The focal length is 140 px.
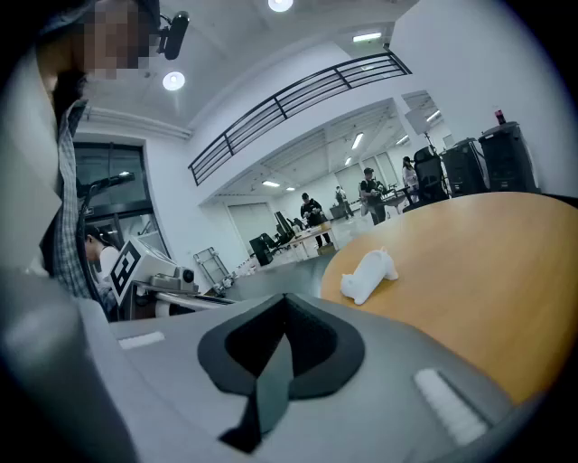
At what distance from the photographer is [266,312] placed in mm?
86

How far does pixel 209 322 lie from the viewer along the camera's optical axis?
0.194 ft

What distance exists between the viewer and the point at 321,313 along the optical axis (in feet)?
0.25

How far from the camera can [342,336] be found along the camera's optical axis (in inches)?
2.13

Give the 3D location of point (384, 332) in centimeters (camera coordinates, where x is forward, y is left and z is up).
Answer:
(5.0, -4.6, -5.1)

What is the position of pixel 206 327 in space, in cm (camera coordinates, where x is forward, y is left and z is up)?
(5.4, 4.4, -5.0)

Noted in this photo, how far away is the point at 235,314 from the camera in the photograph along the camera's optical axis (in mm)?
72

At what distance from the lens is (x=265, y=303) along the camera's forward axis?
91 mm

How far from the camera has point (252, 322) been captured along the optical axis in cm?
7.3

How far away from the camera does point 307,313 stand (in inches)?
3.20

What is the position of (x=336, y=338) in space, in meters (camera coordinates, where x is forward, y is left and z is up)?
(0.056, -0.022, -0.055)

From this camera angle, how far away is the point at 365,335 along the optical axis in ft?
0.17
